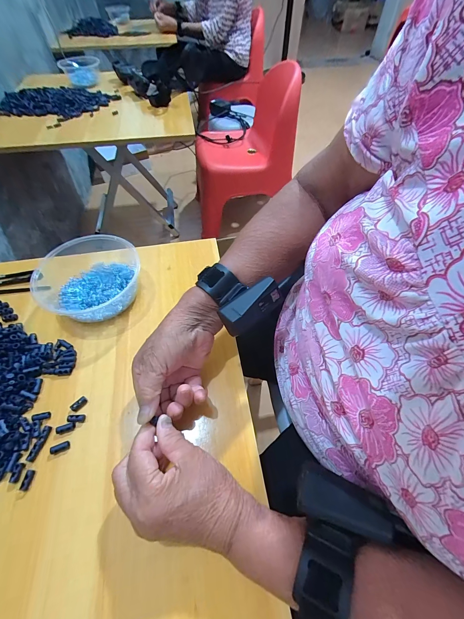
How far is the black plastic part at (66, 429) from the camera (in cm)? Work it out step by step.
Endpoints: (55, 432), (75, 425)
Physical size ≈ 2.4 cm
Apparent size = √((75 − 55)² + (432 − 425)²) = 21 px
Focal length ≈ 260 px
Distance from the camera = focal length × physical size ÷ apparent size = 260 × 2.4 ÷ 21 = 29.7 cm
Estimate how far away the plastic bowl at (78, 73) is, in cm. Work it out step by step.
Endpoints: (57, 63), (99, 63)
Physical size ≈ 14.1 cm
Apparent size = 99 − 57 = 42 px
Distance from the camera = focal length × physical size ÷ apparent size = 260 × 14.1 ÷ 42 = 87.3 cm
